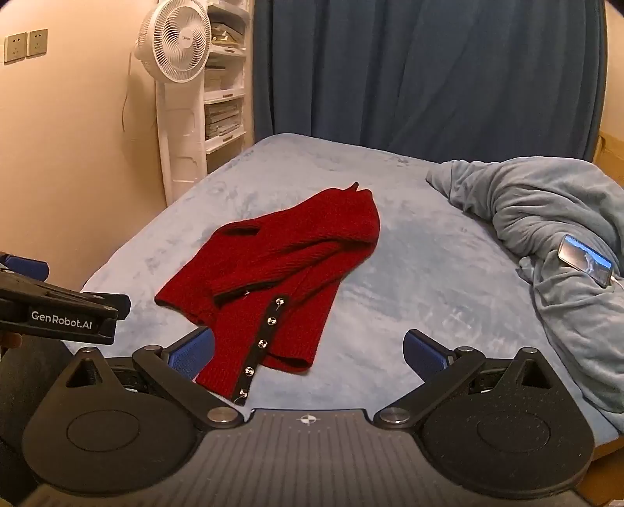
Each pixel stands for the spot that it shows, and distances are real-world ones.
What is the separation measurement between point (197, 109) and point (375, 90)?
87.3cm

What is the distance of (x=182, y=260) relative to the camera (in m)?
0.56

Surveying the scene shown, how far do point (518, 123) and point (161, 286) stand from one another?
1.66 metres

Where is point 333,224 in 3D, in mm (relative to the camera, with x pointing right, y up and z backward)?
(49, 90, -616)

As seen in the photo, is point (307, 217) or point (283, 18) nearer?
point (307, 217)

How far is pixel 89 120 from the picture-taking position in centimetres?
71.8

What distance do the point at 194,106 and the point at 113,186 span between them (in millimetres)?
466

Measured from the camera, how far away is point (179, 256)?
22.71 inches

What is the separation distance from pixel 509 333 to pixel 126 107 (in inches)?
56.18

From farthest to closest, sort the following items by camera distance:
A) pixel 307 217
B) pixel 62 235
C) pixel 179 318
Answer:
pixel 62 235
pixel 307 217
pixel 179 318

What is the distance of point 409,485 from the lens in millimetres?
39

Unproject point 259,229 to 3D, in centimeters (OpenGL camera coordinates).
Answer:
(-11.0, 8.1, -62.4)

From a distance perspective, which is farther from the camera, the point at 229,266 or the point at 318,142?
the point at 318,142

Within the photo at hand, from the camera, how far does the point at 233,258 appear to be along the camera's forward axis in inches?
21.67

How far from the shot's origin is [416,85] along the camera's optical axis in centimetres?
119.1

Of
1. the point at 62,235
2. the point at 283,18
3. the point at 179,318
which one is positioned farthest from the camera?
the point at 283,18

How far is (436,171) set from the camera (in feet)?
3.59

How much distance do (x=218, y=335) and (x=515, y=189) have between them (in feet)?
2.72

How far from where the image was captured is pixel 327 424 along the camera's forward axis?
0.06m

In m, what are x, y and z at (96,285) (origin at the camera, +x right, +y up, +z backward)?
(-0.422, -0.036, -0.471)

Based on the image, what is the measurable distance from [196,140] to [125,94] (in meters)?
0.39

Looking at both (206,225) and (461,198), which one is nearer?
(206,225)

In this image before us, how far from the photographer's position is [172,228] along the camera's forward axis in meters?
0.66
